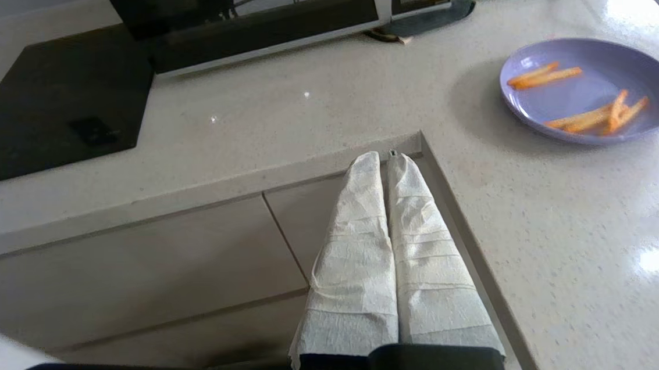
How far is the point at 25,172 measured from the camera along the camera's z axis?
0.57 meters

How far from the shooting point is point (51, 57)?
792 mm

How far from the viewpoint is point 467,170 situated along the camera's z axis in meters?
0.42

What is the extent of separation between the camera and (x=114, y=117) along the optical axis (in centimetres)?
61.8

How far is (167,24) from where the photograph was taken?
0.55 meters

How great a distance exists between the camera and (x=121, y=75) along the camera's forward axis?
703mm

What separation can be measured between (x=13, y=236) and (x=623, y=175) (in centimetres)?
72.0

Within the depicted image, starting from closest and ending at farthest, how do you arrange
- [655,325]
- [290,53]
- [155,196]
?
1. [655,325]
2. [155,196]
3. [290,53]

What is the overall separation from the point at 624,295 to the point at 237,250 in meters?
0.48

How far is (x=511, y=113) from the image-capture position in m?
0.46

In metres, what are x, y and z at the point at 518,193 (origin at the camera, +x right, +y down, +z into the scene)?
(0.201, 0.009, 0.388)

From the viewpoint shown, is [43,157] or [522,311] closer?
[522,311]

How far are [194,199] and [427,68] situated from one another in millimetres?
373

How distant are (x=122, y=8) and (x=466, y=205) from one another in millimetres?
522

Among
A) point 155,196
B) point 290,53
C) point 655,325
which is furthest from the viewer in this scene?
point 290,53

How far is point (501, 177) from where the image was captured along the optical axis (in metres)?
0.41

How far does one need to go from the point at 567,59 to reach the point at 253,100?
1.471 ft

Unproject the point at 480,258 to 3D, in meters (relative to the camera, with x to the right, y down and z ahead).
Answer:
(0.147, 0.072, 0.357)

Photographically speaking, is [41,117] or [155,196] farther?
[41,117]

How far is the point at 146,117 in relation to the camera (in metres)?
0.60

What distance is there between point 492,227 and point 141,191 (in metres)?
0.42

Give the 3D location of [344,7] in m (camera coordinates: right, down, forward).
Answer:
(0.023, -0.268, 0.563)

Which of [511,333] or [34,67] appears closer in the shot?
[511,333]
